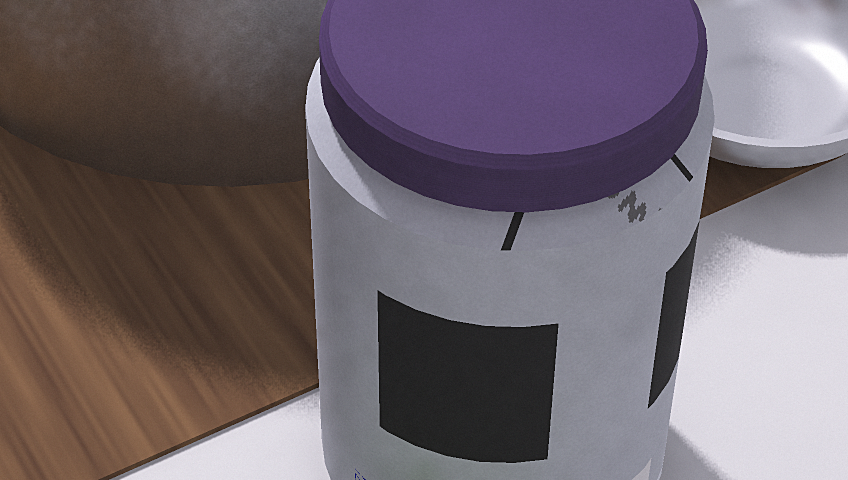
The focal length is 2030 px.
[request] Which object has the greater depth, the point at (710, 78) or the point at (652, 183)?
[reply] point at (710, 78)
[request] Compute the depth of the point at (377, 270) in camera coordinates. In centimetres, please. Number only.
[reply] 39.8
[request] The point at (549, 328) — depth (centimetres)? Number only.
[reply] 39.7
[request] camera to the point at (724, 425) distance pls
In centimetres, please. Number only.
[reply] 49.8
[request] Distance from camera to the point at (808, 21): does it exceed 25 cm?
[reply] yep
[request] I'd like the distance from the camera to the point at (497, 133). In centimetres, please. Number only.
[reply] 37.2
[request] Say how far the point at (549, 328) is from the point at (497, 133). In centimetres, please. Number only.
[reply] 4.5
